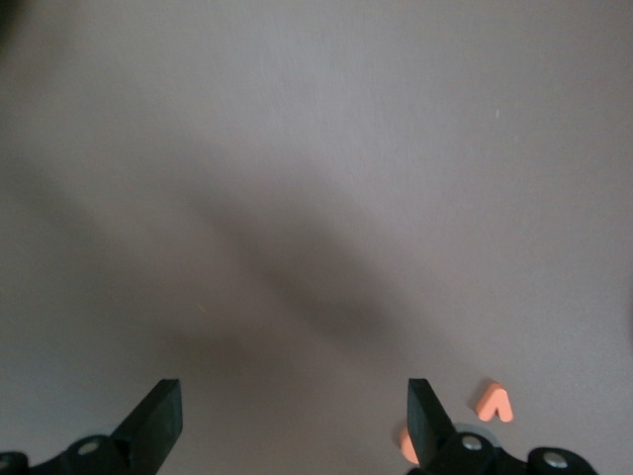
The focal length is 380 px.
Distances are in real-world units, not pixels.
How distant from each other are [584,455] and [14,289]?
393 mm

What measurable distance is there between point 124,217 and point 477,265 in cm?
21.8

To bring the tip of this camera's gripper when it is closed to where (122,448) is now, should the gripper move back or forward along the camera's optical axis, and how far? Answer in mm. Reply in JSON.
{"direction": "back", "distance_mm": 54}

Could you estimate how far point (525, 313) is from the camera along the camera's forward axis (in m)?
0.244

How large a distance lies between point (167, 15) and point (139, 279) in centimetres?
15.4

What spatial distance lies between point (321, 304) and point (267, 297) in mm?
34

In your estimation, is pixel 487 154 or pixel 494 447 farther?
pixel 487 154

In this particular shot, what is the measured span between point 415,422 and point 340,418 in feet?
0.440

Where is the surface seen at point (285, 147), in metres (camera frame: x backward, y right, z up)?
(-0.224, -0.020, 0.055)

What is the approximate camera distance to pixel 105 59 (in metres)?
0.214

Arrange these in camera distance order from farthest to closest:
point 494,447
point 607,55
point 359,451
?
point 359,451 > point 607,55 > point 494,447

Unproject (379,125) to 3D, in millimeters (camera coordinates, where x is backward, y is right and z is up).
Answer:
(-222, 35, 68)

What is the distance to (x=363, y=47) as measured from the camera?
214 mm

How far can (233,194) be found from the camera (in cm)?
22.9

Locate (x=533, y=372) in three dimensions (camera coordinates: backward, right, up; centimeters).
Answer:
(-25.1, 14.1, -8.6)

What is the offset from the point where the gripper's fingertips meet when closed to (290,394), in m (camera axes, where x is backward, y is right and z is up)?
(-0.089, -0.009, -0.039)

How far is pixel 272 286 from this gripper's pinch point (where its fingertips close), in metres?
0.085

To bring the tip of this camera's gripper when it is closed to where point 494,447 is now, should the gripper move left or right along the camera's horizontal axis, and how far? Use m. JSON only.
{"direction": "right", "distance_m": 0.057}

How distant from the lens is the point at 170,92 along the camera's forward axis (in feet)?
0.715

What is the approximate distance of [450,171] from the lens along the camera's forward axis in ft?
0.745

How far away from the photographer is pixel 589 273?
23.9cm

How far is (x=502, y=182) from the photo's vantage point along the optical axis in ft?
0.750

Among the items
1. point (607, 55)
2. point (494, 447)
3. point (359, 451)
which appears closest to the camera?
point (494, 447)

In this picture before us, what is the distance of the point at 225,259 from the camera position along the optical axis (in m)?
0.236

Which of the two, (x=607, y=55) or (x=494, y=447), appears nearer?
(x=494, y=447)

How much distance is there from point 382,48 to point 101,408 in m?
0.287

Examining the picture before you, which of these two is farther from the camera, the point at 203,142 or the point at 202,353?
the point at 202,353
